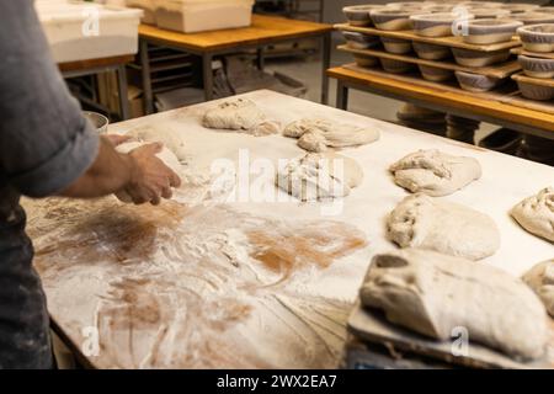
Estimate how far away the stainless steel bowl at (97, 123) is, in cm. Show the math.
Edge pixels: (87, 110), (105, 133)
Actual span ~ 9.6 cm
Apparent span = sqrt((105 - 87)**2 + (133 - 110)**2) = 29 px
Focal length ~ 510 px
Depth = focal length * actual span / apparent span = 510 * 9.6 / 29 = 168.8 cm
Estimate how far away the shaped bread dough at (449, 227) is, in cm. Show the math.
Edge pixels: (386, 217), (500, 237)
Actual span ~ 29.5 cm
Apparent span = sqrt((500 - 386)**2 + (237 - 217)**2) = 116 px
Depth = focal length * actual span / apparent span = 510 * 29.5 / 116 = 129.7 cm
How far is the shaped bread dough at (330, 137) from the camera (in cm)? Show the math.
Edge pixels: (283, 135), (379, 135)
Actual span ~ 35.9 cm
Apparent span = 379 - 283 = 96 px
Depth = focal length * actual span / apparent span = 510 * 35.9 / 96 = 190.7 cm
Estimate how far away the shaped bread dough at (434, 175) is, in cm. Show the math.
Edge pixels: (390, 165), (476, 180)
Actual span ~ 27.5 cm
Apparent span = sqrt((476 - 390)**2 + (180 - 165)**2) = 87 px
Depth = focal length * actual span / apparent span = 510 * 27.5 / 87 = 161.2 cm
